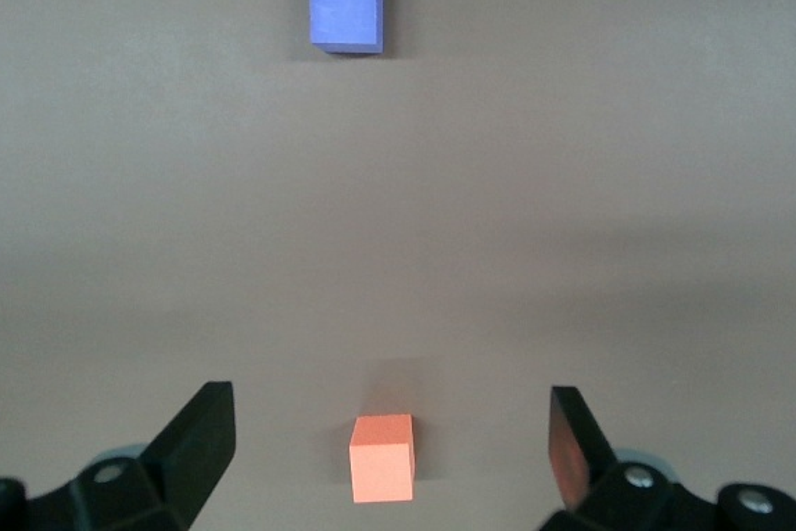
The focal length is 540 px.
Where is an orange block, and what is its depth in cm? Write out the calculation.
Position in the image: (383, 458)
Edge pixels: (350, 460), (414, 457)
Size in pixels = √((414 - 350)² + (460 - 457)²) = 64 px
Physical size ≈ 6.5 cm
Depth = focal length × physical size / size in pixels = 540 × 6.5 / 64 = 54.8 cm
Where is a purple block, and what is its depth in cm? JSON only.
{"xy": [347, 13], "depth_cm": 47.5}
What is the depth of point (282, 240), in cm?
56.5
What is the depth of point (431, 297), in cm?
57.4
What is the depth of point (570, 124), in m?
0.55
